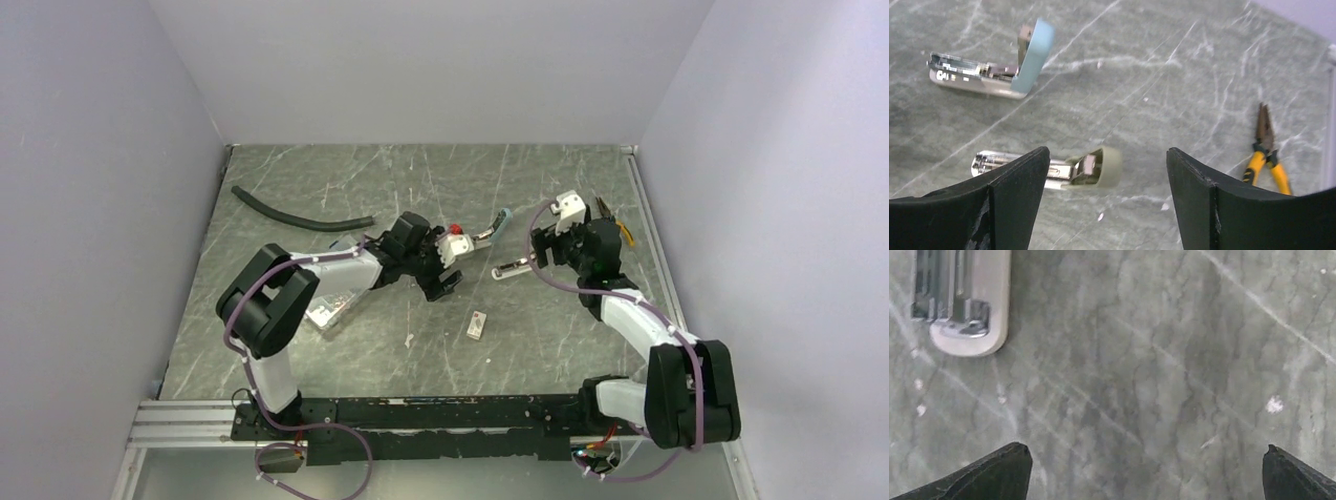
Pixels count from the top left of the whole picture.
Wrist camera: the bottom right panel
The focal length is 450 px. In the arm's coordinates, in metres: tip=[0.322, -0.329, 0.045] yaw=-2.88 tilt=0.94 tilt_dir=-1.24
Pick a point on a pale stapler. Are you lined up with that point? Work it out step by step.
Pale stapler: at (961, 253)
Spot straight below the gripper: (1154, 446)
Offset right in the image ~ -0.068 m
Offset up in the image ~ 0.071 m
Image right, in the arm's axes = (cos(yaw), sin(yaw)) = (cos(-2.88), sin(-2.88)) = (-0.966, -0.259)
Image up, in the arm's axes = (-sin(yaw), cos(yaw)) = (0.259, -0.966)
Move = offset right * image right + offset up * image up = -0.068 * (-0.966, -0.259) + 0.071 * (0.259, -0.966) = (0.084, -0.051) m
Target = tip + move = (0.322, -0.329) + (0.084, -0.051) = (0.406, -0.380) m
Distance to move = sqrt(0.084**2 + (-0.051)**2) = 0.098 m
Lined up (within 0.02 m)? 0.098 >= 0.02, so no
